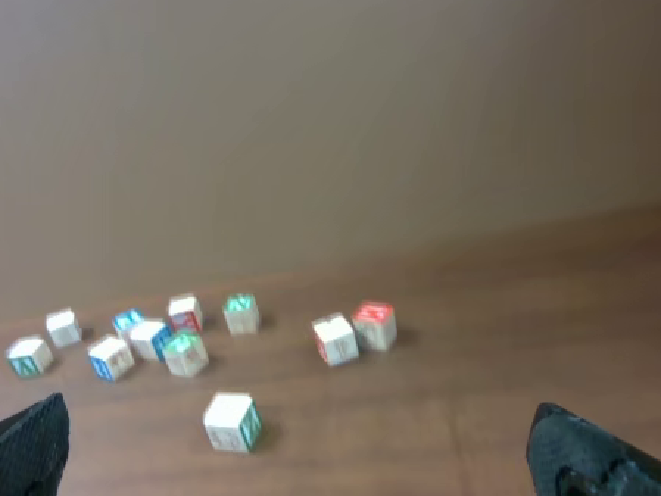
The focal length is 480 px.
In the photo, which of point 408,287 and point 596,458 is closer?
point 596,458

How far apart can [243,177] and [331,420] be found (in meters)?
0.335

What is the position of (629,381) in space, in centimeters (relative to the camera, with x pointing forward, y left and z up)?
(35.7, -21.5, -9.7)

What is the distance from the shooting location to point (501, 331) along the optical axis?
17.26 inches

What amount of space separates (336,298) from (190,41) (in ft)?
1.100

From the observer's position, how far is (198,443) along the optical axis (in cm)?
37.3

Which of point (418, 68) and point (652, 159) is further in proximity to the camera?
point (652, 159)

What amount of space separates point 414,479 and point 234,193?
0.406m

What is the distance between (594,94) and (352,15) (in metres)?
0.293

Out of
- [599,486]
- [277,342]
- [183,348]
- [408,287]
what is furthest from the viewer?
[408,287]

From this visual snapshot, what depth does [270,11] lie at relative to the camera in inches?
20.54

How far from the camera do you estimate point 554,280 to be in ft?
1.643

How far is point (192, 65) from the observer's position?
541 mm

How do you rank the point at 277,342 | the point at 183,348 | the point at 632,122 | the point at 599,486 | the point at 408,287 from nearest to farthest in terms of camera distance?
the point at 599,486
the point at 183,348
the point at 277,342
the point at 408,287
the point at 632,122

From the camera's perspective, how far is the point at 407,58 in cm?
54.6

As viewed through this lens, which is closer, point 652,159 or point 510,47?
point 510,47

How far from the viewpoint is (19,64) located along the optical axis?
1.750 feet

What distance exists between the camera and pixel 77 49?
1.738ft

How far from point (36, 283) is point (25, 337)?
0.272 feet

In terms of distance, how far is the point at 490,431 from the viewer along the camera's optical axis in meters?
0.335

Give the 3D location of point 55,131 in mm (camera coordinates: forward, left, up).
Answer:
(567, 341, 144)

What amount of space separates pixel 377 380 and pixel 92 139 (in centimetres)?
44.8

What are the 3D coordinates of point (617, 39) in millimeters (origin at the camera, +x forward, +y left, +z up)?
(545, -315, 230)
